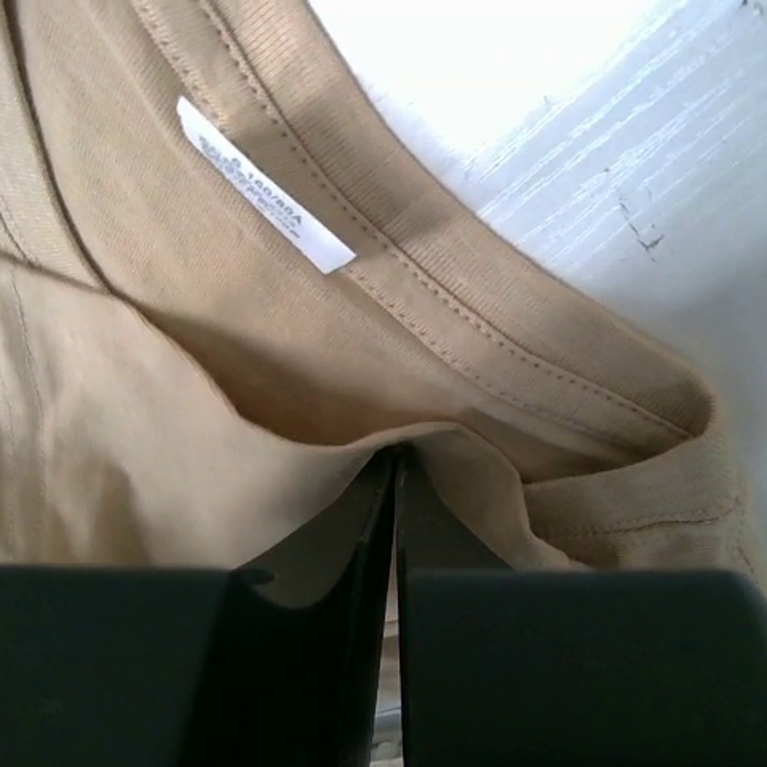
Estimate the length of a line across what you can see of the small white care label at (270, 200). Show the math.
Real size ≈ 3.8 cm
Opposite edges: (179, 117), (341, 265)
Size in the image = √((341 − 179)² + (265 − 117)²) = 219 px
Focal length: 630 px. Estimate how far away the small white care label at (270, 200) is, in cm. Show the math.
Depth = focal length × real size ÷ size in the image = 630 × 3.8 ÷ 219 = 10.9 cm
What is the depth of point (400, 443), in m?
0.140
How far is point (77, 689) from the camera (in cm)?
3.0
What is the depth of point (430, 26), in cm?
9.1
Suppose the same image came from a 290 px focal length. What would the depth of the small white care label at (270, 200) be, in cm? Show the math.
Depth = focal length × real size ÷ size in the image = 290 × 3.8 ÷ 219 = 5.0 cm
